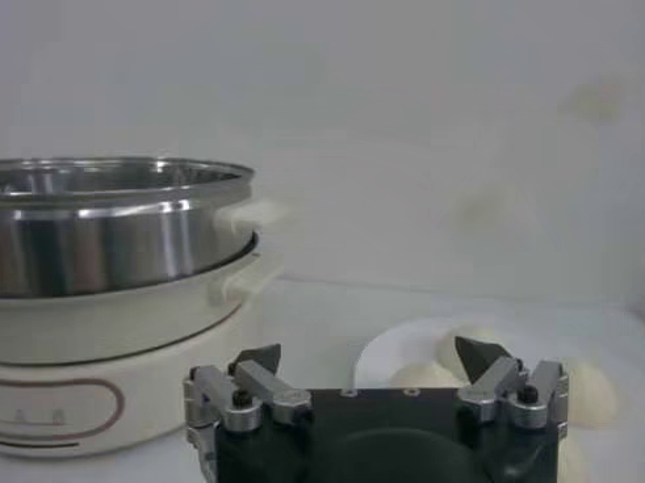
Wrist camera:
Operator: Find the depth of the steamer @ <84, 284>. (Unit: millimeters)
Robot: approx. 321mm
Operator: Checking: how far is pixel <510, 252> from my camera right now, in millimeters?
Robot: approx. 696mm
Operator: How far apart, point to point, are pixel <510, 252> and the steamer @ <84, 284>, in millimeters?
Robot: approx. 608mm
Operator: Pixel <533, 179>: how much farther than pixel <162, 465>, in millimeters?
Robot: approx. 294mm
